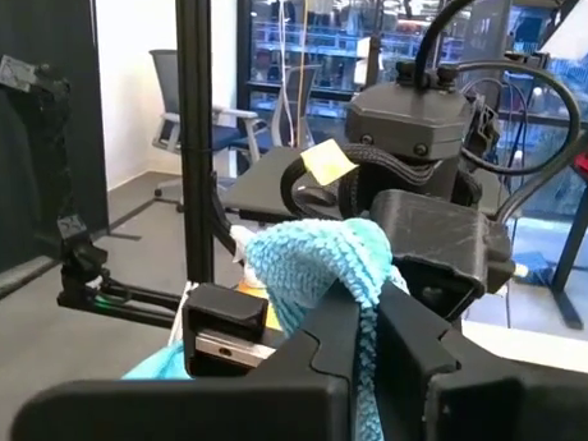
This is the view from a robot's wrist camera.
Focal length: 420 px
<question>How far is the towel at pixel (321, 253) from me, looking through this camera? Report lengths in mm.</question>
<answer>98 millimeters</answer>
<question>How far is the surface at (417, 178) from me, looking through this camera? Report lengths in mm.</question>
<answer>206 millimeters</answer>
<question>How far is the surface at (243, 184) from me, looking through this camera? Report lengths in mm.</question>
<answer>1258 millimeters</answer>
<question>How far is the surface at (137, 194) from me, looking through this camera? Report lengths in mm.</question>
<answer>3618 millimeters</answer>
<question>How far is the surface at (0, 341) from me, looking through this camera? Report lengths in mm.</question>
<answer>1899 millimeters</answer>
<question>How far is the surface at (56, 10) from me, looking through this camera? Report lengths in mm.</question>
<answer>2128 millimeters</answer>
